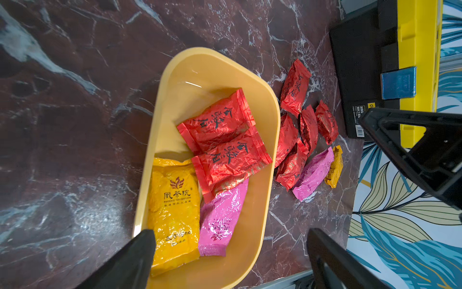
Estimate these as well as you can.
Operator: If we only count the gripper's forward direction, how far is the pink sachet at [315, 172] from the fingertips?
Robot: It's 9.5 inches.
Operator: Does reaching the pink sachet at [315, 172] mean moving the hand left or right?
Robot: My answer: right.
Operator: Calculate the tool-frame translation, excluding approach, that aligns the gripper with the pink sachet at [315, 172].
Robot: Go 7.7 inches to the right and 5.2 inches down.
